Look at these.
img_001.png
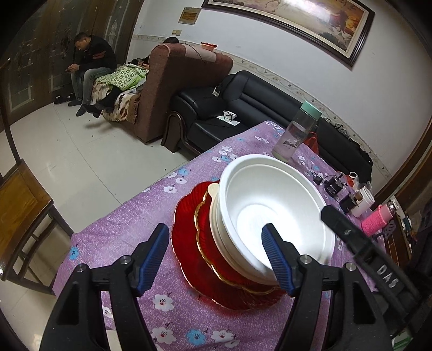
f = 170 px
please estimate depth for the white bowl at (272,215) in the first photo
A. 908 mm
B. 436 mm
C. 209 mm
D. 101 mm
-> C.
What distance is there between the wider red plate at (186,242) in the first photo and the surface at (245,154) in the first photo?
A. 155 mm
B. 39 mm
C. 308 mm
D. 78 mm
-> C.
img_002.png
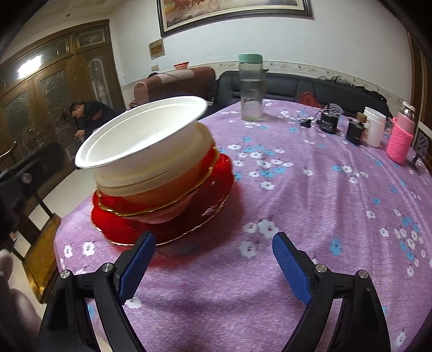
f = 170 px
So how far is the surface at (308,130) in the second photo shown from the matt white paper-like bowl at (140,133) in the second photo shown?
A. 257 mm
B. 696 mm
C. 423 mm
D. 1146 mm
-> C.
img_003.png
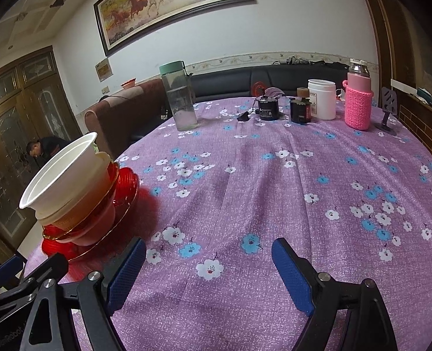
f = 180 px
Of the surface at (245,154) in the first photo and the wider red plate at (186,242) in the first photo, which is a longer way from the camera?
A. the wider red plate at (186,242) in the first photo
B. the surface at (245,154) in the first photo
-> B.
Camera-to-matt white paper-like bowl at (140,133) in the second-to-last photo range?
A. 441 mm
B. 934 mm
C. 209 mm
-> C.
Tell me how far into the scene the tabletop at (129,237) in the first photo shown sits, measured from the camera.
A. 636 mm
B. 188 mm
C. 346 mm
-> B.
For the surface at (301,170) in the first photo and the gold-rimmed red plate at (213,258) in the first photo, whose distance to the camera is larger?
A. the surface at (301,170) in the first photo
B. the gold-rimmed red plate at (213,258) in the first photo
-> A.
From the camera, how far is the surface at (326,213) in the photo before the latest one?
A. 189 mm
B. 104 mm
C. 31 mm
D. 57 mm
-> A.
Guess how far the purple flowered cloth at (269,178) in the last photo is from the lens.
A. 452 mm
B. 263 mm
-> B.
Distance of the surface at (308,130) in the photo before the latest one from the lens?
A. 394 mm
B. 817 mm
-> A.
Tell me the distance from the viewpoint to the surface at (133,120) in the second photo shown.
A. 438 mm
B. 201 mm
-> B.
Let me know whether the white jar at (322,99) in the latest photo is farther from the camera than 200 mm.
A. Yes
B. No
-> A.
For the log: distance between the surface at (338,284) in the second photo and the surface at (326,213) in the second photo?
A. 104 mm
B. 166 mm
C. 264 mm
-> B.
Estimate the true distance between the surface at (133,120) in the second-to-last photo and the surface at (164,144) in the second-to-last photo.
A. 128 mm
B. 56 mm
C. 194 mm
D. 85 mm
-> A.
